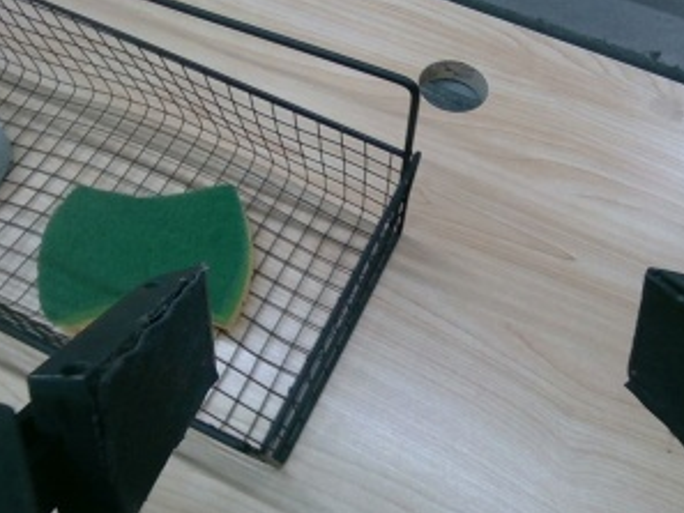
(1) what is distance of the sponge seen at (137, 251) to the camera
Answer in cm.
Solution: About 26.0 centimeters
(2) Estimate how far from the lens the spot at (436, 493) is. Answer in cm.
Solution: About 23.1 centimeters
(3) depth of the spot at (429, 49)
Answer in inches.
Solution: About 14.4 inches
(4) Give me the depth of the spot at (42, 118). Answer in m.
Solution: About 0.332 meters
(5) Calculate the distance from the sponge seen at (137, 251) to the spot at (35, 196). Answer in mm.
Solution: About 95 millimeters
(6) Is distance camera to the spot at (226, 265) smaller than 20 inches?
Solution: Yes
